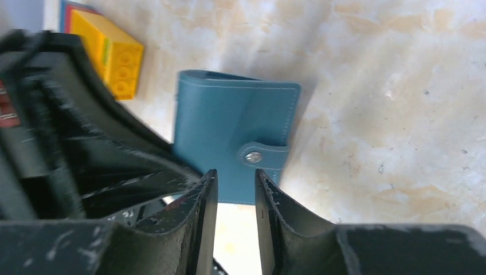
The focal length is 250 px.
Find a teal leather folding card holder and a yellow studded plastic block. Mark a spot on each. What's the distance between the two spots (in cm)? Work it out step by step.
Teal leather folding card holder: at (235, 113), depth ≈ 15.6 cm
Yellow studded plastic block: at (115, 51), depth ≈ 24.2 cm
Gap across the image ≈ 14.0 cm
Depth gap = 24.2 - 15.6 = 8.6 cm
Distance = sqrt(gap across the image^2 + depth gap^2) = sqrt(14.0^2 + 8.6^2) = 16.4 cm
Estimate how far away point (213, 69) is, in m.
0.215
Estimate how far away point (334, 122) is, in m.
0.164
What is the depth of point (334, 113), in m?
0.162
